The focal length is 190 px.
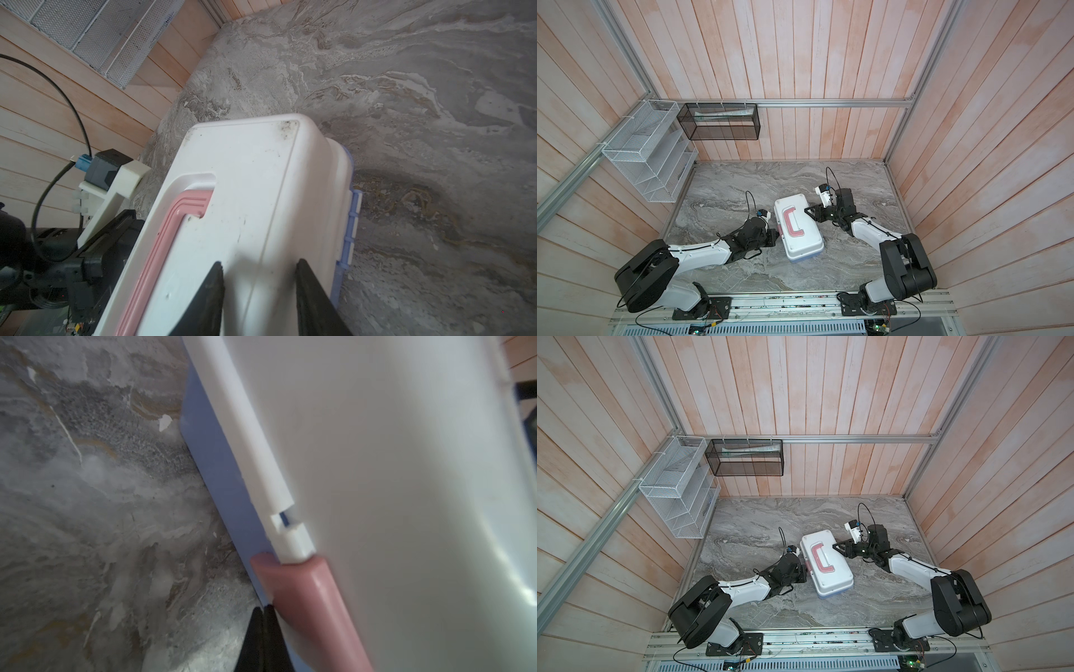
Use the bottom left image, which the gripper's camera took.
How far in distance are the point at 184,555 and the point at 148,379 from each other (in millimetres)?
113

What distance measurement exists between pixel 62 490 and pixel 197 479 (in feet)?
0.23

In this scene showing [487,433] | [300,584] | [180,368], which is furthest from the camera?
[180,368]

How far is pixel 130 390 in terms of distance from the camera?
12.1 cm

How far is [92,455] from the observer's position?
10.6cm

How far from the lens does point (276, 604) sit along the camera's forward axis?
88mm

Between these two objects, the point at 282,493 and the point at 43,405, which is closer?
the point at 282,493

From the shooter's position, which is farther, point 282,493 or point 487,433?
point 282,493

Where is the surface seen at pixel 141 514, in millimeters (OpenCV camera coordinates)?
(-73, 3, 113)

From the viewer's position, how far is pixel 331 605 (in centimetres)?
6.5

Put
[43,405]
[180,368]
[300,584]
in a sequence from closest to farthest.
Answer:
[300,584] < [43,405] < [180,368]

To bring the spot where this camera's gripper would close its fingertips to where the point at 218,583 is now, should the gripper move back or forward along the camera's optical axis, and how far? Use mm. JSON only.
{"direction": "forward", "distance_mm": 36}

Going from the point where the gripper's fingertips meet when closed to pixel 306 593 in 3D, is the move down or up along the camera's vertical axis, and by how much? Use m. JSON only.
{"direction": "up", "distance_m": 0.023}

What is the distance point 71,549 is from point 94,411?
7.3cm

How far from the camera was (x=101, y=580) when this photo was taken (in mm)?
100

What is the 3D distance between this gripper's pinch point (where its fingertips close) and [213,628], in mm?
50

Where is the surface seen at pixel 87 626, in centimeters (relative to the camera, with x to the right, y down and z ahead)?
(-8.8, 5.5, 9.4)

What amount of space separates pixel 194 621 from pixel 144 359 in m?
0.17

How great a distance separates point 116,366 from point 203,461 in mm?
79

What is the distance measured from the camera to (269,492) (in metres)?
0.07

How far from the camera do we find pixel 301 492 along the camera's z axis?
6.3cm

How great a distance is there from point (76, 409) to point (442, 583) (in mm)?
173

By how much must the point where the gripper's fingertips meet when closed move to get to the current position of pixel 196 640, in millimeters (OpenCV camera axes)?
(-41, 26, 24)

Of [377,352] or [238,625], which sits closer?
[377,352]

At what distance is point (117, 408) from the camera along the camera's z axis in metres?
0.12

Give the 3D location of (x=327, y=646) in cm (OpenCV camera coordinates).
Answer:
(2.3, 4.7, 6.8)

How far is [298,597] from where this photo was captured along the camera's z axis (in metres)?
0.07
